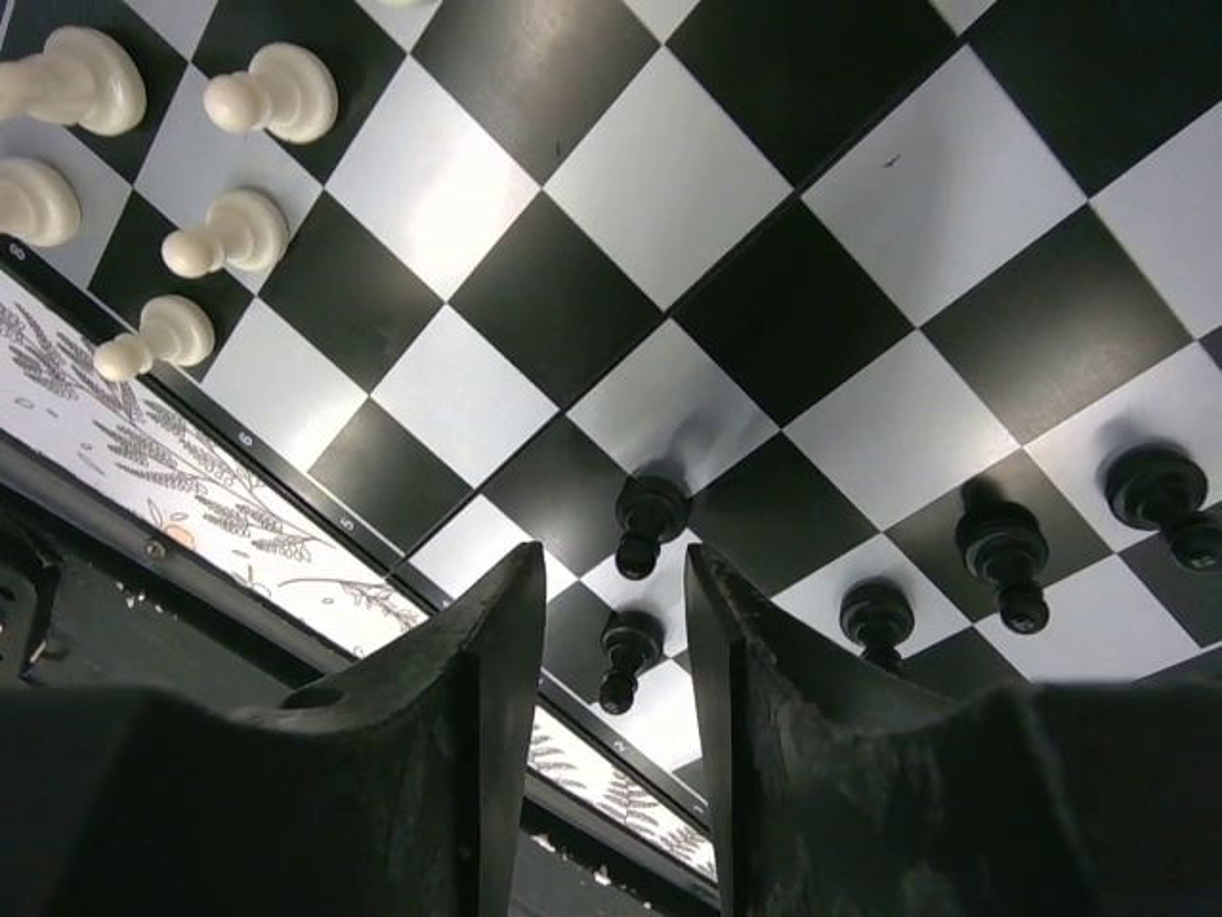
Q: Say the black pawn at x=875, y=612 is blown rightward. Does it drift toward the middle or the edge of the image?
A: The edge.
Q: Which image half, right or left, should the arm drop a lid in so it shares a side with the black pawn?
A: Right.
